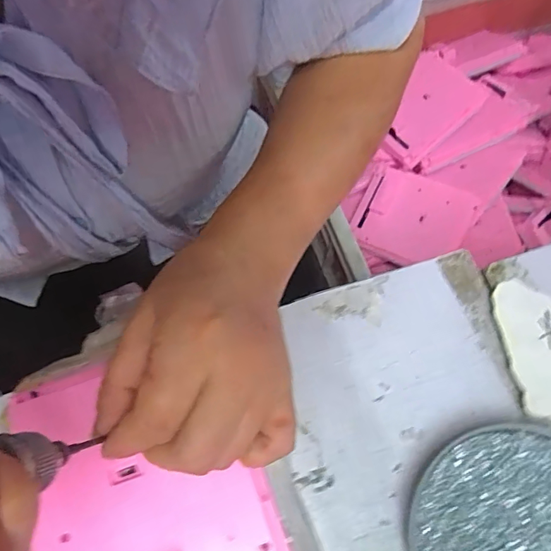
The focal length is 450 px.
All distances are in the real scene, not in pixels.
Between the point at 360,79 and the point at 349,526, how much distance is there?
0.935ft

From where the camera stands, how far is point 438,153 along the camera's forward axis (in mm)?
835

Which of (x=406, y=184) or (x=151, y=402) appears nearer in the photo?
(x=151, y=402)

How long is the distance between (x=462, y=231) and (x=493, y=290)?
36.4 centimetres

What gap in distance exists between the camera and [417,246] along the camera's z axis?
0.685m

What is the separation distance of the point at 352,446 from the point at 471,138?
67.6 cm

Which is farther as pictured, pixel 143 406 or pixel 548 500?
pixel 548 500

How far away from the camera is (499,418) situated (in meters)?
0.305

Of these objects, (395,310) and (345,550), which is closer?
(345,550)

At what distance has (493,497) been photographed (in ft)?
0.914

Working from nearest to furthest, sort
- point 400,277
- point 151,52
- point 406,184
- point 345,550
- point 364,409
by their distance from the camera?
point 151,52 < point 345,550 < point 364,409 < point 400,277 < point 406,184

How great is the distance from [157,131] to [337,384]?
7.87 inches

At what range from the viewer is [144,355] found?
203 mm

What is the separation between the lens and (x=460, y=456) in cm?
28.7

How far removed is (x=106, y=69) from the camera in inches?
8.44

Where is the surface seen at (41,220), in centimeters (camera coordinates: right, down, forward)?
(-13.0, -2.9, 24.9)

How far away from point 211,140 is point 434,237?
1.599ft

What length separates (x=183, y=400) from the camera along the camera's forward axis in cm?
17.6

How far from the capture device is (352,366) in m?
0.321

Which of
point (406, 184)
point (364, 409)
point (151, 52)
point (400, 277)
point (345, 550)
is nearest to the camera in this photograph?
point (151, 52)

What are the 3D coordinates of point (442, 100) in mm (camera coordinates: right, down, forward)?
(261, -267, 743)

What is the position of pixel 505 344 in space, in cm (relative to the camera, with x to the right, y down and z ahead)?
(16.3, 5.1, 32.3)

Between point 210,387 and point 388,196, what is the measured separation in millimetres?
581
